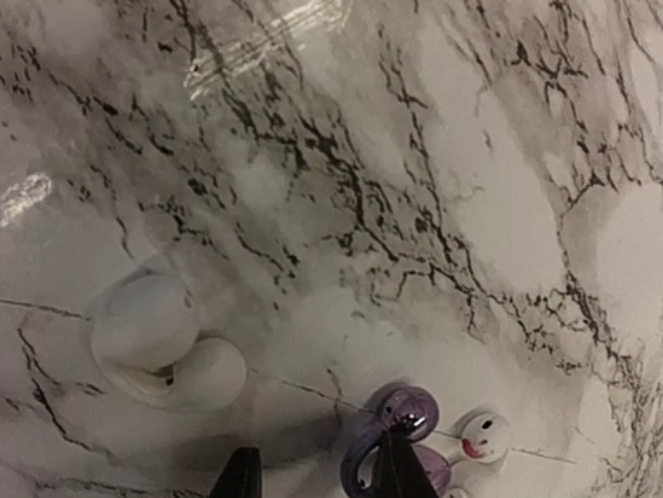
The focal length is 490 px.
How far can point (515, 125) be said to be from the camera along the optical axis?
10.1 cm

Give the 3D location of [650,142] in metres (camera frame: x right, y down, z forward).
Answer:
(0.097, -0.030, 0.124)

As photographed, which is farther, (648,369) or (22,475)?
(648,369)

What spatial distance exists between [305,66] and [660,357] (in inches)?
6.89

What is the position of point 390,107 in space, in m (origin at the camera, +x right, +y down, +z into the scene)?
(0.011, -0.026, 0.088)

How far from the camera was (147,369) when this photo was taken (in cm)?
7.5

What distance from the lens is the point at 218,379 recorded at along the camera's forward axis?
0.262 feet

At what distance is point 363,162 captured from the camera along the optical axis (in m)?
0.089

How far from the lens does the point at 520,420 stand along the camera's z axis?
0.430 ft

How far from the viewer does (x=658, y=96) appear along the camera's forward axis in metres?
0.121

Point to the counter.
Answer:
[424,96]

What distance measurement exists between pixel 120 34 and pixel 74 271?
4.0 cm

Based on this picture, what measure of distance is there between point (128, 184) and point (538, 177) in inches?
3.48

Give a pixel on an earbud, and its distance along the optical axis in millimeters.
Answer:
[403, 416], 108 millimeters

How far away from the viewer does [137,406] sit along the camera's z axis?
0.085 metres

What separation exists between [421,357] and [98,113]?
8.3 cm

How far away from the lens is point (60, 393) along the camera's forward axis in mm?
79

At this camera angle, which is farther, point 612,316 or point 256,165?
point 612,316

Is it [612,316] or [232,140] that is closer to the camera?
[232,140]
